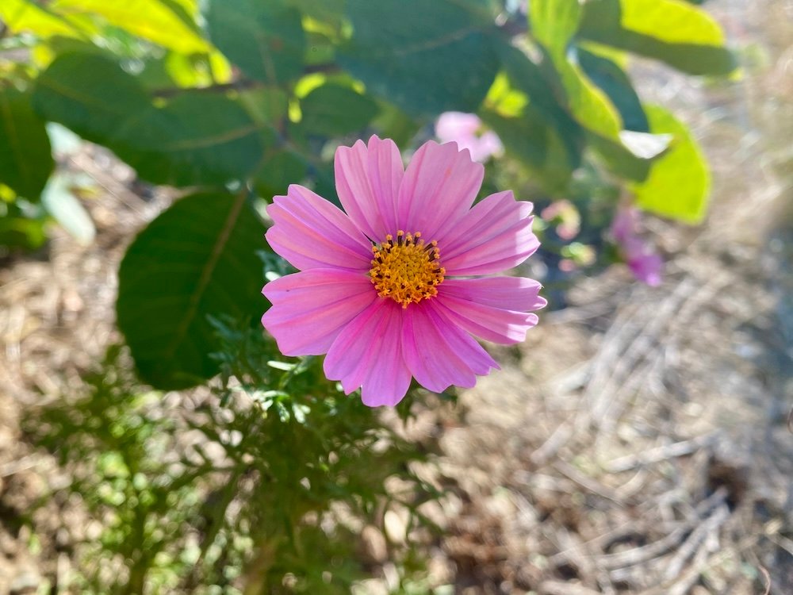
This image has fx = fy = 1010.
which one is more distant the spot at (x=91, y=414) or the pink cosmos flower at (x=400, y=272) The spot at (x=91, y=414).
in the picture how much farther away the yellow-green leaf at (x=675, y=173) is than the large green leaf at (x=152, y=125)
Measure in cm. 5.9 cm.
Can you tell if the flower disc florets at (x=406, y=268) is closer to the camera than the spot at (x=557, y=390)? Yes.
